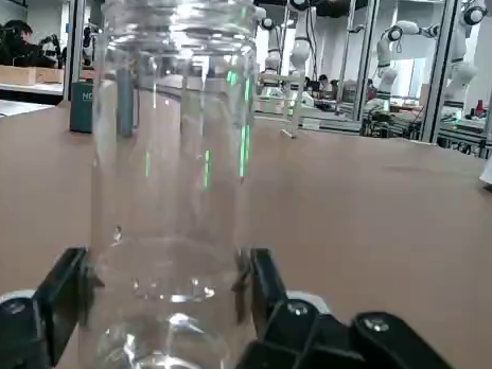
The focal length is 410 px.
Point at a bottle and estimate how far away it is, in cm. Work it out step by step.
Position in the image: (170, 313)
Edge pixels: (92, 177), (242, 180)
Apparent span = √((242 − 92)² + (180 − 177)²) = 150 px
Real span ≈ 4.8 cm
Depth = focal length × real span ÷ apparent span = 410 × 4.8 ÷ 150 = 13.1 cm
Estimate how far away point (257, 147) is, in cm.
88.0
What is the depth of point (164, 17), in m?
0.120
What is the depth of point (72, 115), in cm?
83.3
